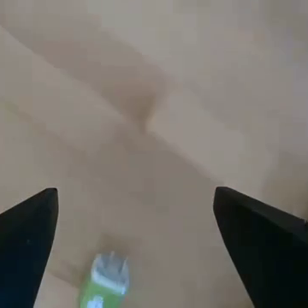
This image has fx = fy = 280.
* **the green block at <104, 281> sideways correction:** Left 1.8 cm.
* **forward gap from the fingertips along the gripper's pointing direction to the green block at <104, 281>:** 7.7 cm.
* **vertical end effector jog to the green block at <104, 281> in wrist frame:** Down 12.0 cm.
